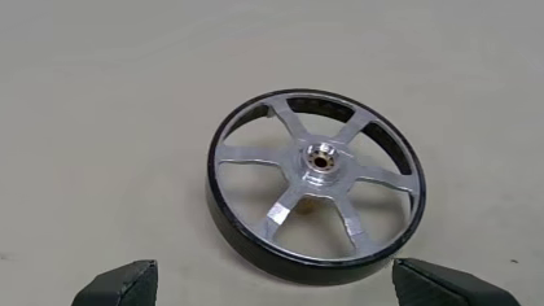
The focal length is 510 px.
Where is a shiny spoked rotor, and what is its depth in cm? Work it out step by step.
Pixel: (320, 166)
Opposite edges: (207, 186), (425, 186)
Apparent size = 425 − 207 = 218 px
Physical size ≈ 7.1 cm
Distance = focal length × physical size ÷ apparent size = 510 × 7.1 ÷ 218 = 16.6 cm
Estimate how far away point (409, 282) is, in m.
0.098
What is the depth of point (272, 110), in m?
0.180
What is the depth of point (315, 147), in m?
0.165
